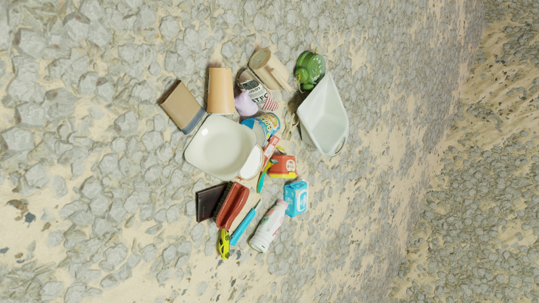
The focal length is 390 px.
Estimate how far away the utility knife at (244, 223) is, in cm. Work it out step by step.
Edge pixels: (260, 199), (230, 245)
Real span across the line of sight ≈ 18.2 cm
Apparent span = √((260 - 230)² + (245 - 199)²) = 55 px
Distance = focal length × real span / apparent span = 390 × 18.2 / 55 = 129.1 cm
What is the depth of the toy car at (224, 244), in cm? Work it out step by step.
Edge pixels: (224, 229), (224, 259)
Real span across the line of sight ≈ 9.5 cm
Apparent span = 259 - 229 = 30 px
Distance = focal length × real span / apparent span = 390 × 9.5 / 30 = 123.5 cm
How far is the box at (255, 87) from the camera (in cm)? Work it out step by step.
Edge pixels: (239, 73), (274, 110)
Real span across the line of sight ≈ 15.3 cm
Apparent span = √((274 - 239)² + (110 - 73)²) = 51 px
Distance = focal length × real span / apparent span = 390 × 15.3 / 51 = 117.0 cm
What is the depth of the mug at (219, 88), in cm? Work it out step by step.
Edge pixels: (220, 67), (220, 114)
Real span across the line of sight ≈ 12.7 cm
Apparent span = 114 - 67 = 47 px
Distance = focal length × real span / apparent span = 390 × 12.7 / 47 = 105.4 cm
